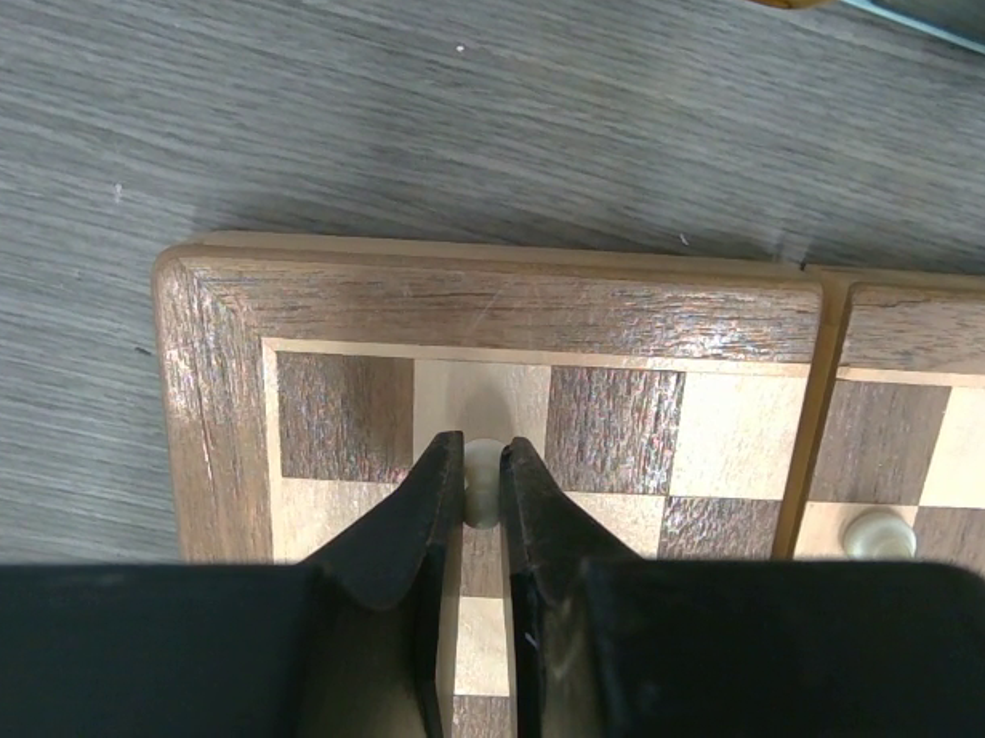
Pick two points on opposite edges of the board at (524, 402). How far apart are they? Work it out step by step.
Physical size ≈ 14.2 cm
Endpoints: (166, 395), (802, 409)
Size in the image = √((802 − 166)² + (409 − 395)²) = 636 px
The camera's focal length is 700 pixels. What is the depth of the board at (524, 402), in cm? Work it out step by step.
Distance from the camera = focal length × physical size ÷ size in the image = 700 × 14.2 ÷ 636 = 15.6 cm
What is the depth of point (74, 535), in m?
0.193
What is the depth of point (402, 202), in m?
0.166
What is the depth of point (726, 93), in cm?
16.0
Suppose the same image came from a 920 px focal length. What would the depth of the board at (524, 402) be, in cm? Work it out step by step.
Distance from the camera = focal length × physical size ÷ size in the image = 920 × 14.2 ÷ 636 = 20.5 cm
